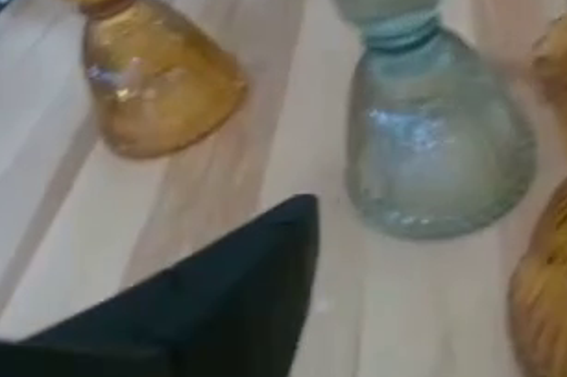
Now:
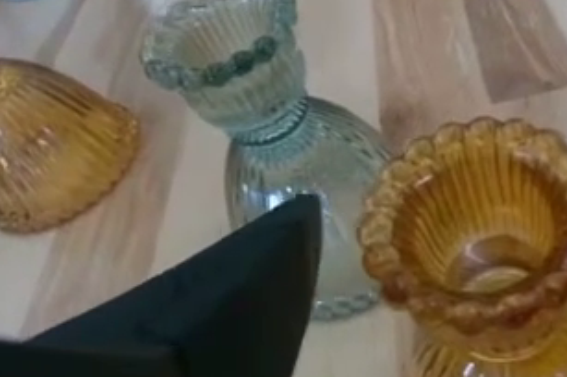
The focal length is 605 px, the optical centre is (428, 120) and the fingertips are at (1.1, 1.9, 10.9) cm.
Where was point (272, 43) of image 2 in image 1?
out of view
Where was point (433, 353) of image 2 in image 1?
[556, 230]
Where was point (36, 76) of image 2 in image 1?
[166, 15]
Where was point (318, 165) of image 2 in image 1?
[440, 89]
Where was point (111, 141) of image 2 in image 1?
[223, 82]
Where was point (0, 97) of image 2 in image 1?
[136, 28]
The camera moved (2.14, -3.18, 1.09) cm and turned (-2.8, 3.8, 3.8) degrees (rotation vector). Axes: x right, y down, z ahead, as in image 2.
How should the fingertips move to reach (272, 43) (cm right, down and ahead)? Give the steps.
Same point in image 1: out of view, so can't triangulate
Depth ≈ 13.8 cm
Right of the camera = (x - centre x) × depth / focal length = (272 - 428) × 13.8 / 605 = -3.6 cm
Down from the camera = (y - centre y) × depth / focal length = (43 - 120) × 13.8 / 605 = -1.8 cm
Offset = (right, down, depth) - fingertips = (-3.6, -1.8, 13.8) - (1.1, 1.9, 10.9) = (-4.7, -3.7, 2.9) cm
Would the fingertips close on that exact spot? no
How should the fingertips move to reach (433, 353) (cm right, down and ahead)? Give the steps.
Same point in image 1: (556, 230)
Lens distortion: small
Corrected for the turn = (556, 230) rotated by (2.8, -3.8, -3.8) degrees = (520, 191)
Disparity in y = 191 - 353 = -162 px
Pixels from centre = 191 - 120 = 71 px
Depth = (focal length × move down - pixels from centre × move ahead) / disparity = (605 × (-3.18) - 71 × 1.09) / (-162) = (-1923.9 - 77.39) / (-162) = -2001.29 / (-162) = 12.4 cm
Right of the camera = (x - centre x) × depth / focal length = (433 - 428) × 12.4 / 605 = 0.1 cm
Down from the camera = (y - centre y) × depth / focal length = (353 - 120) × 12.4 / 605 = 4.8 cm
Offset = (right, down, depth) - fingertips = (0.1, 4.8, 12.4) - (1.1, 1.9, 10.9) = (-1.0, 2.9, 1.5) cm
Would the fingertips close on that exact spot? no
